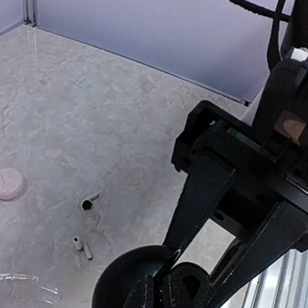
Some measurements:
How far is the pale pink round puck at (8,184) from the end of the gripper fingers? 33.6 cm
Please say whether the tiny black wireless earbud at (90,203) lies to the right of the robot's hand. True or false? false
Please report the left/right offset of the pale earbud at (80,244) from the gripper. 9.1 cm left
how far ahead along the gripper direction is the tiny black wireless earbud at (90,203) 24.9 cm
